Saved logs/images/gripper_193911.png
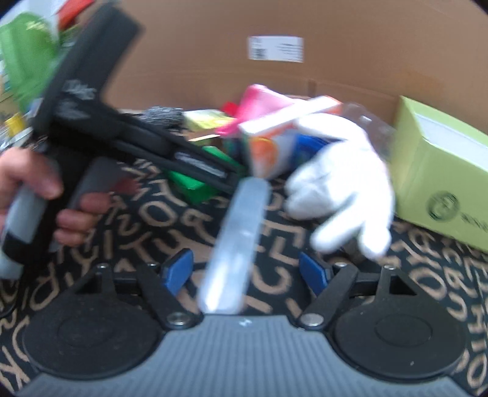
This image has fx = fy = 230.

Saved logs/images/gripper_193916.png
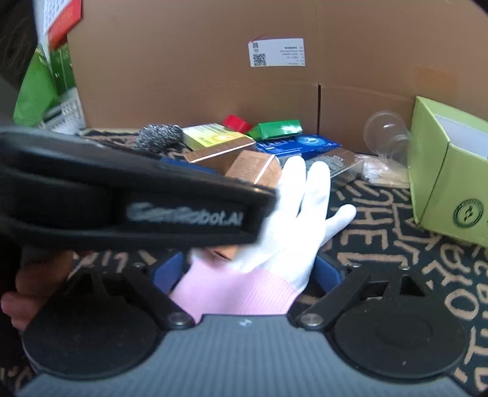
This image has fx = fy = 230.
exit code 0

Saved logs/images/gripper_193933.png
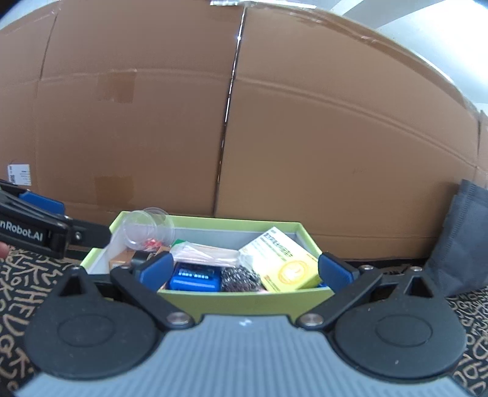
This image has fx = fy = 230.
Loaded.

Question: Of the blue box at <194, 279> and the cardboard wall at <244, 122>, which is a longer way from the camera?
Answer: cardboard wall

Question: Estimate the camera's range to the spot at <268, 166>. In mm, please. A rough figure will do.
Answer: 291

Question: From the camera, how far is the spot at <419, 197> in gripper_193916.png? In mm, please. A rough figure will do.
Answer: 175

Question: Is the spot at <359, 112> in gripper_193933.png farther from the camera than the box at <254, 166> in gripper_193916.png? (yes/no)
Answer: yes

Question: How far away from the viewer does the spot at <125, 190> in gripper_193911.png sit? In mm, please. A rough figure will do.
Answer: 158

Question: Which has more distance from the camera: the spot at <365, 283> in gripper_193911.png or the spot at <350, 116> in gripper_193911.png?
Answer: spot at <350, 116> in gripper_193911.png

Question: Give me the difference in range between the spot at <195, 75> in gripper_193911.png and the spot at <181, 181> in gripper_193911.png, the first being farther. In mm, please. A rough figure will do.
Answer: 157

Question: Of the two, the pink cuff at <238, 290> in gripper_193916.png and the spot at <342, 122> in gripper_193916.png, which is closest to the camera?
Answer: pink cuff at <238, 290> in gripper_193916.png

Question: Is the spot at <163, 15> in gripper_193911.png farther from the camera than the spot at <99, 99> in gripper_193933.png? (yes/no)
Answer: yes

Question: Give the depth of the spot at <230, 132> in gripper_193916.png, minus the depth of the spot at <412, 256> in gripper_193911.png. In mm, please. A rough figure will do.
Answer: 153

